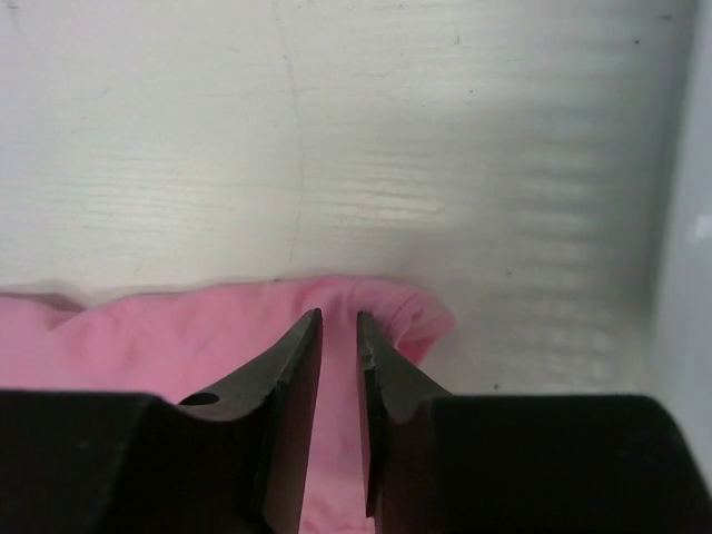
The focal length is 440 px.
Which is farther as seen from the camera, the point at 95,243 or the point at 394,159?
the point at 95,243

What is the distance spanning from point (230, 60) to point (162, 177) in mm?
57

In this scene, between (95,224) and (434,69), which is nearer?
(434,69)

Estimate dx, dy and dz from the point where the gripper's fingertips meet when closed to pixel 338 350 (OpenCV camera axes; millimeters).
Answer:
(-1, 14, 23)

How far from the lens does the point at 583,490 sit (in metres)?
0.03

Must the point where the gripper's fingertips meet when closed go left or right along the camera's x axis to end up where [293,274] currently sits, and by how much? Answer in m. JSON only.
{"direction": "left", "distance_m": 0.020}

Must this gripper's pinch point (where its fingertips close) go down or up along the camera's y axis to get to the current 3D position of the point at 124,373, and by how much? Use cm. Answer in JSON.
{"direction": "down", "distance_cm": 2.8}

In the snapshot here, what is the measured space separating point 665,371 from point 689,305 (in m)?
0.03

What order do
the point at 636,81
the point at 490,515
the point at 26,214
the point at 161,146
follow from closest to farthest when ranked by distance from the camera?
the point at 490,515 < the point at 636,81 < the point at 161,146 < the point at 26,214

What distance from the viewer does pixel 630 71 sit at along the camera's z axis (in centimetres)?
14.4

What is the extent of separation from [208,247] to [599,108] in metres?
0.16

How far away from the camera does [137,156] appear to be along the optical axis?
0.619 feet

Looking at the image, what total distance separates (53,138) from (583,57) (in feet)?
0.72

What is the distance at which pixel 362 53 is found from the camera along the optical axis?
16.2cm

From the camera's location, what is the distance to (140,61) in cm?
18.1

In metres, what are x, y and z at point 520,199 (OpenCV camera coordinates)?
(0.059, -0.027, 0.158)

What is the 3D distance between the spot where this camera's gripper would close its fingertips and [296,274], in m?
0.04

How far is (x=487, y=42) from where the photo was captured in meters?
0.15

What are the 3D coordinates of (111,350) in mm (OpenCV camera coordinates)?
(-110, 35, 194)

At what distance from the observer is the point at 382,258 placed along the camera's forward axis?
0.567ft

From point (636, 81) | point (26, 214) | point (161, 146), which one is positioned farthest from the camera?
point (26, 214)

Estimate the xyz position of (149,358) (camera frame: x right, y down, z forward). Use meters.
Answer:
(-0.092, 0.038, 0.192)

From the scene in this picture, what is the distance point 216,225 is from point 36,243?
9.8 cm

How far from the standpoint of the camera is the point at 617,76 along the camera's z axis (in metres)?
0.14

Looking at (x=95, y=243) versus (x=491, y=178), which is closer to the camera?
(x=491, y=178)

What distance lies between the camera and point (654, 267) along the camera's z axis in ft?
0.50
